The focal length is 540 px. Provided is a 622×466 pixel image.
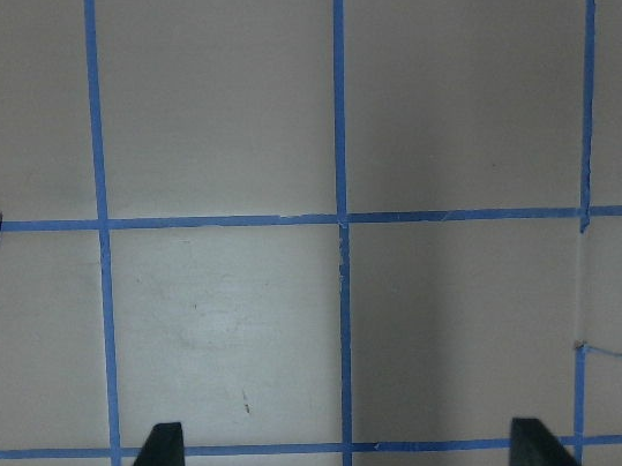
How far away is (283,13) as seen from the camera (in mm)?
520

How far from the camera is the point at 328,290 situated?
0.543 metres

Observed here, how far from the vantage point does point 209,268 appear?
0.539 m

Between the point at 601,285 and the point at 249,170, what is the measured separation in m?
0.375

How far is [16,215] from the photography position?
531 mm

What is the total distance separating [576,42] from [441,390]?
1.217ft

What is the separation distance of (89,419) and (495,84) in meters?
0.533

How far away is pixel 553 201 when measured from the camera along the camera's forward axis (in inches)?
21.23

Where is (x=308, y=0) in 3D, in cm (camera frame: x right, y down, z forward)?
(-0.2, -22.4, 51.9)

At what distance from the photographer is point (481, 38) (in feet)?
1.722

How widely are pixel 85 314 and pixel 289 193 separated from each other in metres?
0.241

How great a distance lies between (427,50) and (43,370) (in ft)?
1.654

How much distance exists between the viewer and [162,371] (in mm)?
547

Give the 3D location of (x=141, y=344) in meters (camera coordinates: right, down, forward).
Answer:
(-0.174, 0.114, 0.544)

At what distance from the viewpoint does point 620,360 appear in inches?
21.80

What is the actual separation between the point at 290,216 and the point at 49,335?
0.903 feet

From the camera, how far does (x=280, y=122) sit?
0.528 meters

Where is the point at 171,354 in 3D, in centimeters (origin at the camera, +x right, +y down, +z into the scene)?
(-14.3, 12.5, 54.6)
